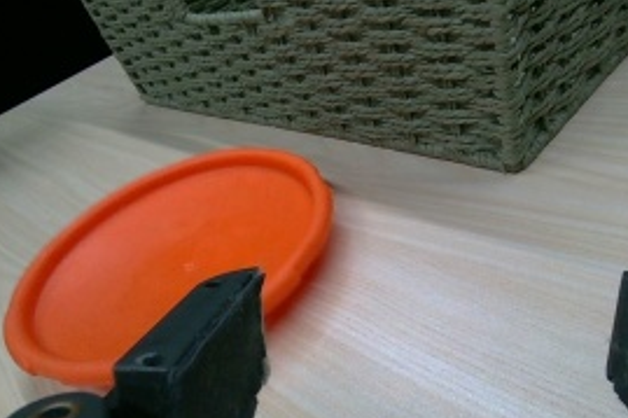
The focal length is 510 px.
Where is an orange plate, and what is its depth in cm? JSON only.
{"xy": [227, 211], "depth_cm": 26.0}
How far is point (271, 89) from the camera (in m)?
0.314
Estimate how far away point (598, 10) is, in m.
0.241
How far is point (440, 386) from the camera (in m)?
0.161
